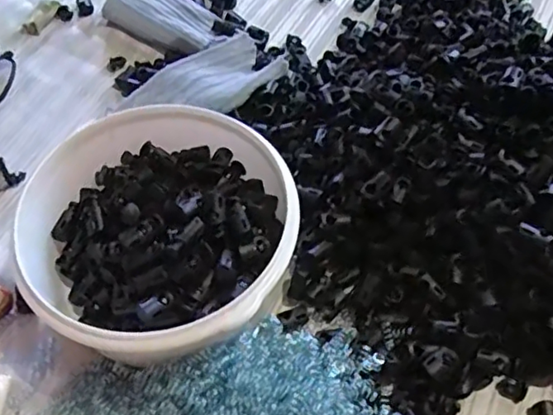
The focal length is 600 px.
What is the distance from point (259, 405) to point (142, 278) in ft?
0.311

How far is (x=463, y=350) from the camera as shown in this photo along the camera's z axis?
0.343 metres

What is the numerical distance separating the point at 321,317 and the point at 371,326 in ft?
0.102

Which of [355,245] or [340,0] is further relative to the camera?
[340,0]

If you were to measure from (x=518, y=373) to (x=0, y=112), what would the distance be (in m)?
0.438

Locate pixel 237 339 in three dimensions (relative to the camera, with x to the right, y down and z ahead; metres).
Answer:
(-0.023, 0.076, 0.345)

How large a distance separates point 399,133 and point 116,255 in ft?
0.653

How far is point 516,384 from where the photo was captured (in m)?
0.355

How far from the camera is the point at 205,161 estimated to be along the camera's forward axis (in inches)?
15.60

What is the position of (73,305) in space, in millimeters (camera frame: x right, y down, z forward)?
(-134, 64, 388)

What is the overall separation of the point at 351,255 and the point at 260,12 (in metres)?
0.275

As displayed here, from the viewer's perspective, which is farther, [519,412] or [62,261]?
[62,261]

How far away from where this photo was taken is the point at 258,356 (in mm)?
338

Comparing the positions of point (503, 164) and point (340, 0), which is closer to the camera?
point (503, 164)

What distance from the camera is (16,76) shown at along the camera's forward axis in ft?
1.690

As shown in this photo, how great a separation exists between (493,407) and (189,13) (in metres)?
0.388

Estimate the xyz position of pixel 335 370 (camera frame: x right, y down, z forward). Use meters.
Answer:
(0.034, 0.094, 0.343)

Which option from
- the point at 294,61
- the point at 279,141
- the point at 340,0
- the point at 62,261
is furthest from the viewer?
the point at 340,0

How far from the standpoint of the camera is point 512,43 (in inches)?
17.33

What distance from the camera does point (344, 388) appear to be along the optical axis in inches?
13.19

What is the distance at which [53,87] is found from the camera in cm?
50.7

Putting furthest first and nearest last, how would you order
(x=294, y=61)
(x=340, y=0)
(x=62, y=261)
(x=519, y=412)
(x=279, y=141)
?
(x=340, y=0) > (x=294, y=61) > (x=279, y=141) > (x=62, y=261) > (x=519, y=412)

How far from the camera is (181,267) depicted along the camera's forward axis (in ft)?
1.087
